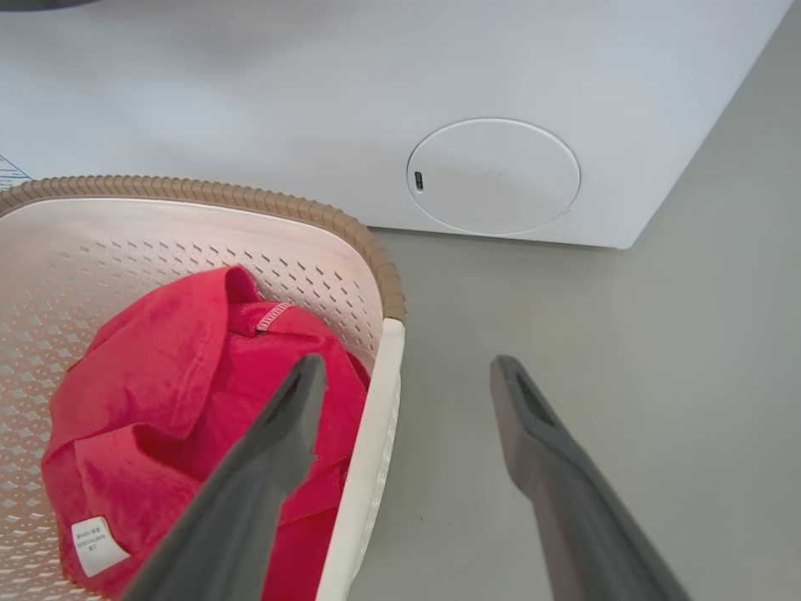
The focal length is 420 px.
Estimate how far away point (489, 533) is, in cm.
30.0
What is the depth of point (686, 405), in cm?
31.6
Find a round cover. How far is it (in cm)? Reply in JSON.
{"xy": [494, 174], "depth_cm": 32.2}
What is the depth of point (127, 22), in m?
0.234
